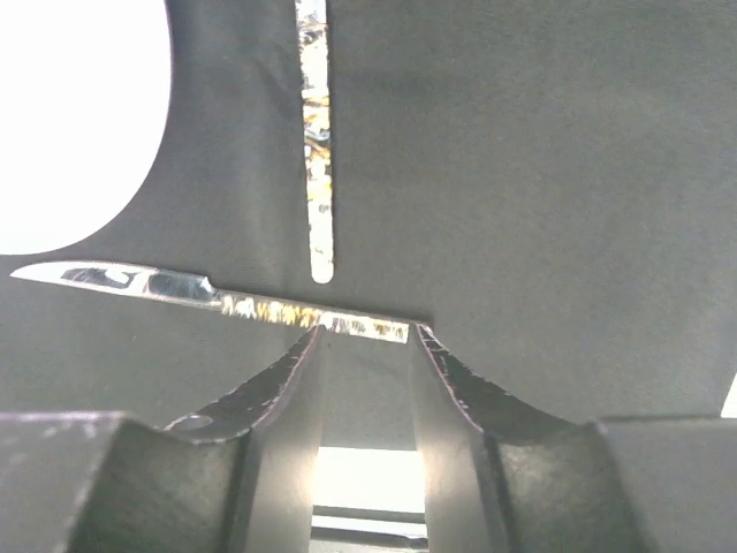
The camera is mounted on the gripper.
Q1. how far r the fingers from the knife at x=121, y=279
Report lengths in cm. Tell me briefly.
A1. The gap from the gripper tips to the knife at x=121, y=279 is around 16.7 cm.

